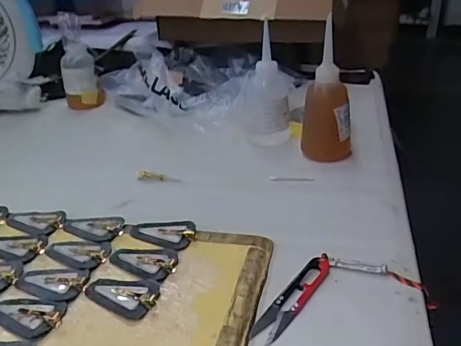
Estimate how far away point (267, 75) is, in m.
0.618
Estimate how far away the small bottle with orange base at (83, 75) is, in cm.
82.5
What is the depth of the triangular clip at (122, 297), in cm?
39.5
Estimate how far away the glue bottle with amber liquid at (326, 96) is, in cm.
60.3
